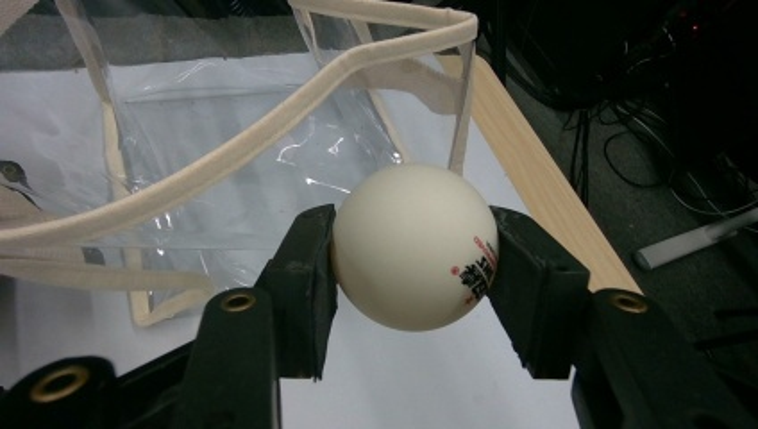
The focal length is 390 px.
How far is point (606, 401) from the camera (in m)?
0.063
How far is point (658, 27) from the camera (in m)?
1.452
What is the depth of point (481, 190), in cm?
39.7
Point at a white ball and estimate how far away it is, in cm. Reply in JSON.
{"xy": [413, 245], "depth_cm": 7.9}
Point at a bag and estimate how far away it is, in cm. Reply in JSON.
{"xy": [172, 152], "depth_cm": 33.1}
